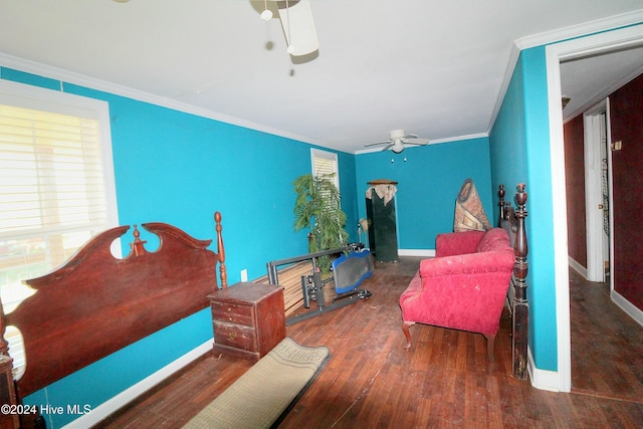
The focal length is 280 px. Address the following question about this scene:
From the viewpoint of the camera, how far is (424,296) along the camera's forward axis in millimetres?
2299

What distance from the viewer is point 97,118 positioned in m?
2.02

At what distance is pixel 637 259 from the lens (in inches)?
104

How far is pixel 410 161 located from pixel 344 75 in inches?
159

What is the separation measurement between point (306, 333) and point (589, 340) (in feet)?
8.16

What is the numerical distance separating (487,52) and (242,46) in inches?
65.8

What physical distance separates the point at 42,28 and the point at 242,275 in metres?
2.42

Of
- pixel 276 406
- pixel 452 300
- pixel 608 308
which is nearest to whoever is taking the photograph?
pixel 276 406

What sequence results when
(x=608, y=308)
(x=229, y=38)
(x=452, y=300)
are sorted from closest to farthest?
(x=229, y=38), (x=452, y=300), (x=608, y=308)

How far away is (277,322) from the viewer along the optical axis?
2.60 metres

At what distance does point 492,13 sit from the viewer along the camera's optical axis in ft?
4.94

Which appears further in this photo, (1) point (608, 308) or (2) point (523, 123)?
(1) point (608, 308)

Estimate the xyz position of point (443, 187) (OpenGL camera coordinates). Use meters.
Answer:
(2.45, 0.54, -5.64)

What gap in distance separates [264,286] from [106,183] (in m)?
1.52

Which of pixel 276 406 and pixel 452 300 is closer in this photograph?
pixel 276 406

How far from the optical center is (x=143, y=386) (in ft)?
7.06

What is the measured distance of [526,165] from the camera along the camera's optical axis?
6.12 feet

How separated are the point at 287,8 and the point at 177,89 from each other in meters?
1.59

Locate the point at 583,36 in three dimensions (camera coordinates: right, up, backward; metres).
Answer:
(1.59, 1.08, -1.71)

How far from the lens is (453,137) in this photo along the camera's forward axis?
535 centimetres

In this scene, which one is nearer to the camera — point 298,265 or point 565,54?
point 565,54

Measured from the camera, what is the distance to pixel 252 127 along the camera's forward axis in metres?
3.41

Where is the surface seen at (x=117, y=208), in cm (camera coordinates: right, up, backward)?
(-151, 4, -208)
